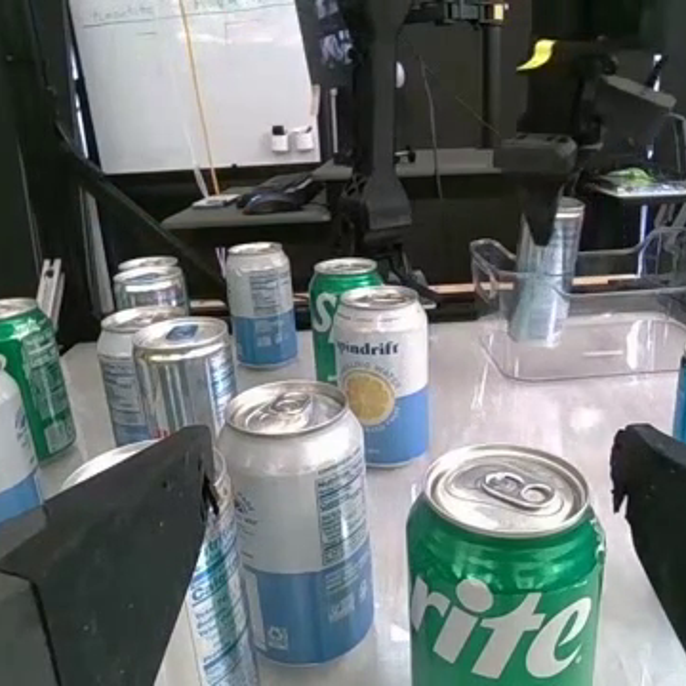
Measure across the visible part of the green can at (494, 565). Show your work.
Physical span ~ 6.0 cm
Opposite edges: (410, 565), (603, 565)
Apparent span = 603 - 410 = 193 px
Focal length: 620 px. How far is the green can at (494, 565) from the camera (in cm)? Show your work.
Depth = focal length * physical span / apparent span = 620 * 6.0 / 193 = 19.3 cm
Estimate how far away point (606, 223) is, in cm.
263.5
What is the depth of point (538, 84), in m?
0.484
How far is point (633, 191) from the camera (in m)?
2.427
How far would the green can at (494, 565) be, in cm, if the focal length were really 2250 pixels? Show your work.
Depth = focal length * physical span / apparent span = 2250 * 6.0 / 193 = 69.9 cm
